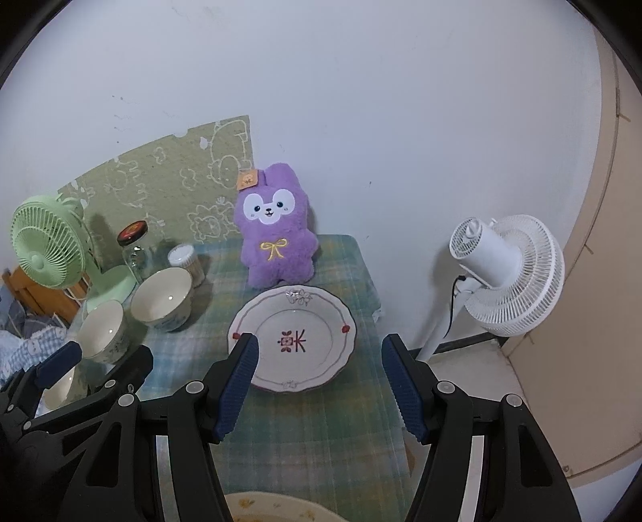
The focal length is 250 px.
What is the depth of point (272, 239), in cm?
39.4
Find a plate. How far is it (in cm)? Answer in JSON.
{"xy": [304, 329], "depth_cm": 35.7}
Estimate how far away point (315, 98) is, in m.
0.356
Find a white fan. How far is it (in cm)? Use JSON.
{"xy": [513, 259], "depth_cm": 38.8}
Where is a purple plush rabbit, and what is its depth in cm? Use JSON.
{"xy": [271, 213], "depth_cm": 39.5}
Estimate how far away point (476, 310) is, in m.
0.474
